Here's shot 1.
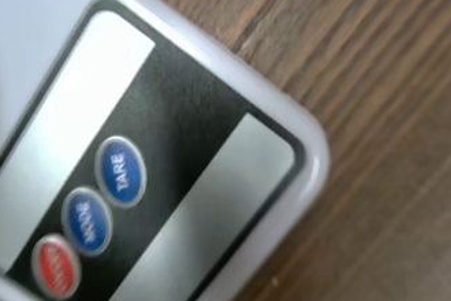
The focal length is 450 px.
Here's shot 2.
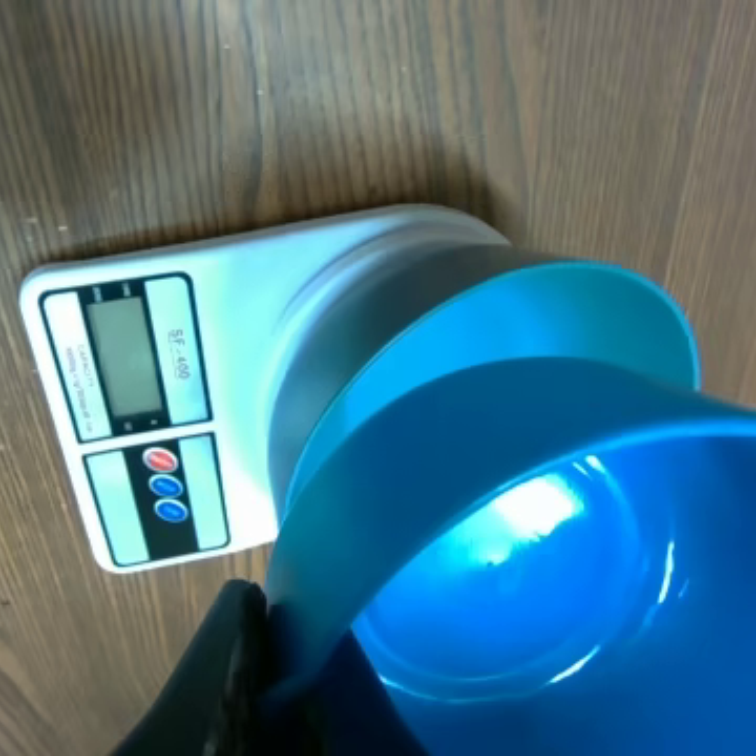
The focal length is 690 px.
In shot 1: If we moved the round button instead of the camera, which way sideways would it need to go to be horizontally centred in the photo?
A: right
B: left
A
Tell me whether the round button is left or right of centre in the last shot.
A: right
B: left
B
